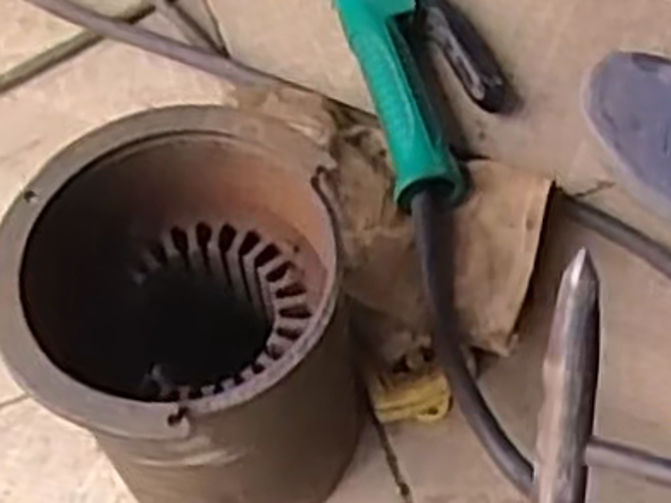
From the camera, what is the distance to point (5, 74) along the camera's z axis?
2.469 feet

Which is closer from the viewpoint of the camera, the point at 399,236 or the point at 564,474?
the point at 564,474

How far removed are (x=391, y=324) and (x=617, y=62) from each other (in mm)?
222

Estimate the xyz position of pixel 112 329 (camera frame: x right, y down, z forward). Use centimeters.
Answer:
(-10.1, 3.5, 53.4)

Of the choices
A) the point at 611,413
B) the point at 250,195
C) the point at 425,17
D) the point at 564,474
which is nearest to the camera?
the point at 564,474

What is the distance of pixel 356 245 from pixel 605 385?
156 millimetres

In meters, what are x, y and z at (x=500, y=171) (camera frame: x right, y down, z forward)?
(0.096, -0.046, 0.650)

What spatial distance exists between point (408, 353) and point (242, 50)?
10.37 inches

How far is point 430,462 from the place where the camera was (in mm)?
605

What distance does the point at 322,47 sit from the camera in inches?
29.10

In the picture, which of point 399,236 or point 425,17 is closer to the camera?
point 399,236

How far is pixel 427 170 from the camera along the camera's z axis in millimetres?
627

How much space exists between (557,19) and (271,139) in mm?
330

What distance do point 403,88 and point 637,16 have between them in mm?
192

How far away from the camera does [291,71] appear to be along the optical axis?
743 millimetres

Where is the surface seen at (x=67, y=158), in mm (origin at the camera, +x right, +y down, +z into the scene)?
(-111, -39, 483)

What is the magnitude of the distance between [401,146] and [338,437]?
182mm

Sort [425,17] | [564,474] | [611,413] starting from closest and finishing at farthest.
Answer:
1. [564,474]
2. [611,413]
3. [425,17]

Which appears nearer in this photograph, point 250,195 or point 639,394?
point 250,195

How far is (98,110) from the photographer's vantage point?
745 millimetres

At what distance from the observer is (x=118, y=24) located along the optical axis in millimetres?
746

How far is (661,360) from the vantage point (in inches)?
24.52

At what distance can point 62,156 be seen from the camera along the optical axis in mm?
484
